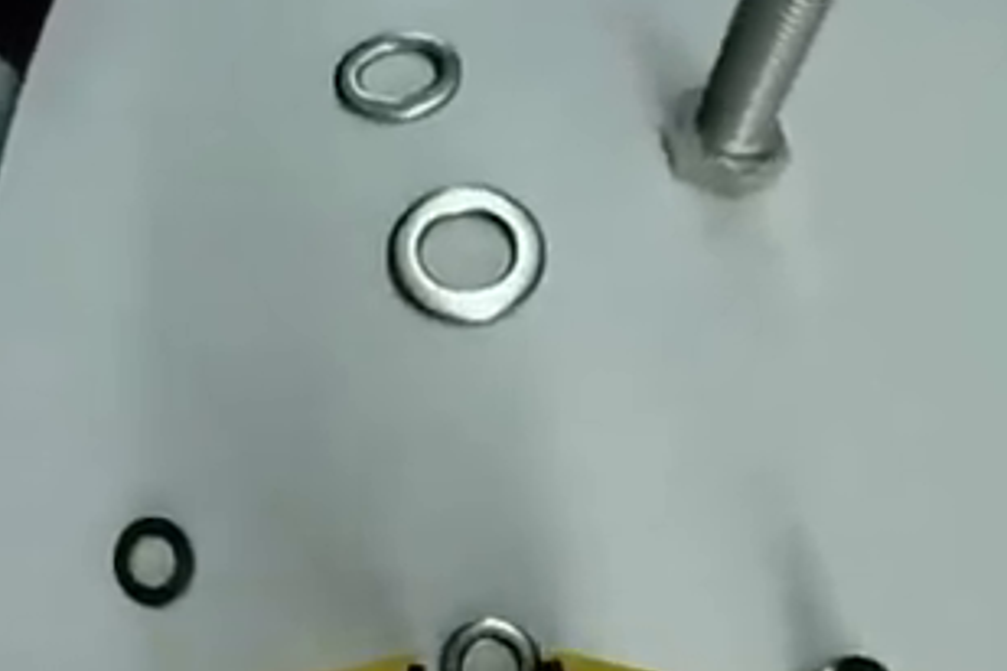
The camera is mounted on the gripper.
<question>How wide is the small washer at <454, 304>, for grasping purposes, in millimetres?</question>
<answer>36 millimetres</answer>
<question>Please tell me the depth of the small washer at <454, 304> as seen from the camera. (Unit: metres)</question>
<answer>0.156 metres</answer>
